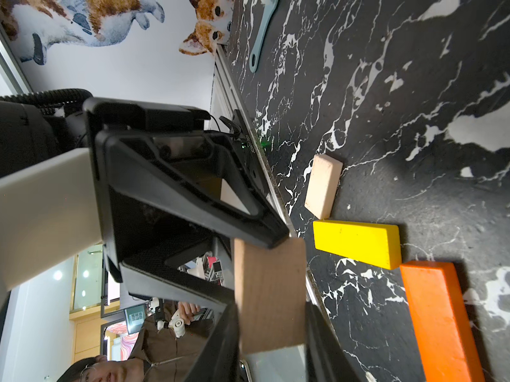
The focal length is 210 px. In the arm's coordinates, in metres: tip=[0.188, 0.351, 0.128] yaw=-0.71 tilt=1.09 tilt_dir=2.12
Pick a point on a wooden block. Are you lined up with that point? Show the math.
Wooden block: at (443, 332)
Going straight down, the gripper lands at: (423, 254)
Gap right in the picture ≈ 0.023 m
Gap up in the picture ≈ -0.036 m
Picture right, in the arm's axes = (cos(yaw), sin(yaw)) = (cos(-0.71), sin(-0.71)) = (0.758, -0.652)
Picture up, in the arm's axes = (-sin(yaw), cos(yaw)) = (0.652, 0.758)
Move = gap right × picture right + gap up × picture up = 0.023 × (0.758, -0.652) + (-0.036) × (0.652, 0.758) = (-0.006, -0.042) m
Target = tip + move = (0.188, 0.351) + (-0.006, -0.042) = (0.182, 0.309) m
Distance to move = √((-0.006)² + (-0.042)²) = 0.042 m
Lined up (within 0.02 m)? 0.042 ≥ 0.02, so no
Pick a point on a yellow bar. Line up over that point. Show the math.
Yellow bar: at (364, 242)
Going straight down, the gripper lands at: (423, 254)
Gap right in the picture ≈ -0.039 m
Gap up in the picture ≈ -0.003 m
Picture right, in the arm's axes = (cos(yaw), sin(yaw)) = (cos(-0.71), sin(-0.71)) = (0.758, -0.652)
Picture up, in the arm's axes = (-sin(yaw), cos(yaw)) = (0.652, 0.758)
Move = gap right × picture right + gap up × picture up = -0.039 × (0.758, -0.652) + (-0.003) × (0.652, 0.758) = (-0.032, 0.023) m
Target = tip + move = (0.188, 0.351) + (-0.032, 0.023) = (0.156, 0.374) m
Distance to move = √((-0.032)² + 0.023²) = 0.039 m
Lined up already (within 0.02 m)? 0.039 ≥ 0.02, so no
